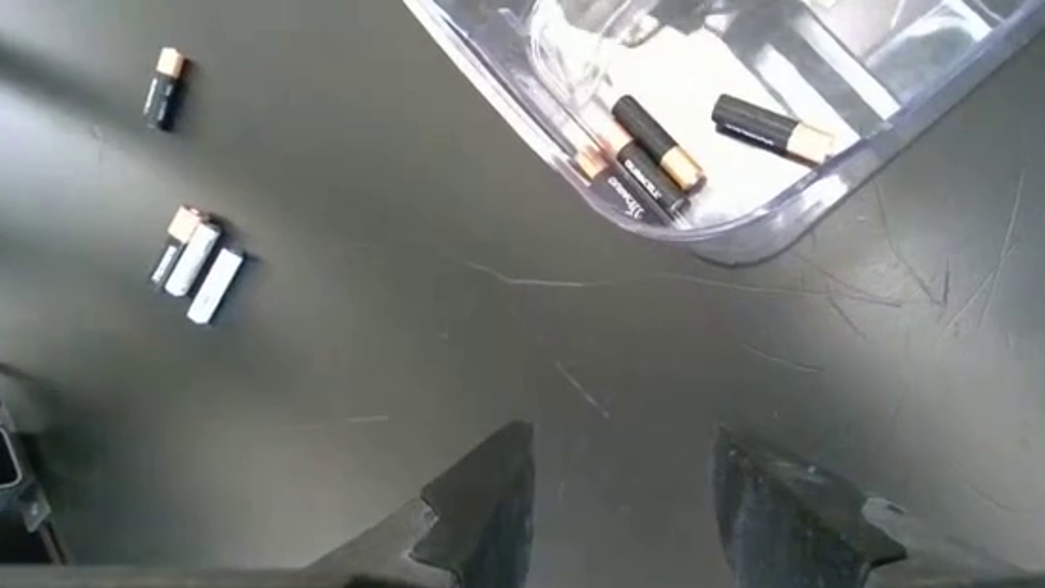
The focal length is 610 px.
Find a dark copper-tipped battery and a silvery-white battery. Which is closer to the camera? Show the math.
Dark copper-tipped battery: at (752, 123), depth ≈ 22.2 cm
Silvery-white battery: at (228, 261), depth ≈ 31.1 cm
Compare the depths: 22.2 < 31.1
Closer: dark copper-tipped battery
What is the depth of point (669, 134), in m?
0.232
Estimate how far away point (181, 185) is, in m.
0.336
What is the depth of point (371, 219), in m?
0.289
